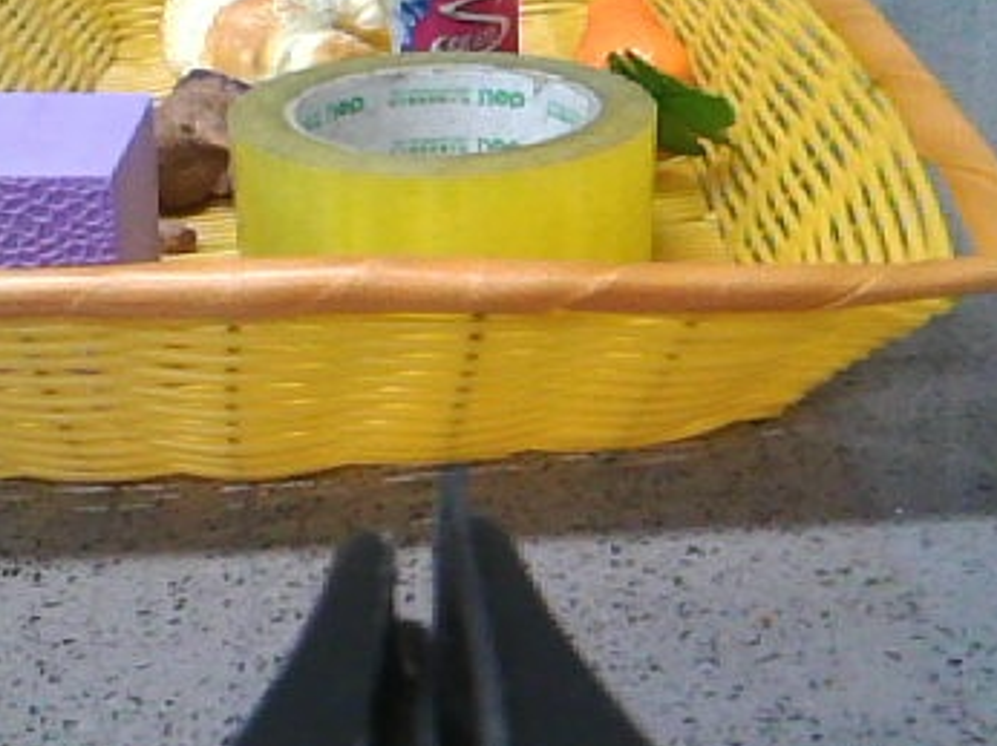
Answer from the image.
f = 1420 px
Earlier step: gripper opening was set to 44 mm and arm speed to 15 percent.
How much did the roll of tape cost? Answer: The photo doesn't show the tape's price, so I can't tell.
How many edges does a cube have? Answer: Twelve edges
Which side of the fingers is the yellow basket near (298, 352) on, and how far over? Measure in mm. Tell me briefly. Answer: 23 mm to the left or so.
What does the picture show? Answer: A dark gripper points at a yellow woven basket holding a roll of tape, a purple block and several other items on a speckled grey surface.
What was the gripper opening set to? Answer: 44 mm
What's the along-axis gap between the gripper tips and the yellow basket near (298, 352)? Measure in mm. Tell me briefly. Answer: 146 mm in the pointing direction.
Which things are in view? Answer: In view are a yellow basket, a roll of tape, a purple block, a brown lump, something bread-like, a red and purple package, an orange round item, something green and leafy, and a dark gripper.
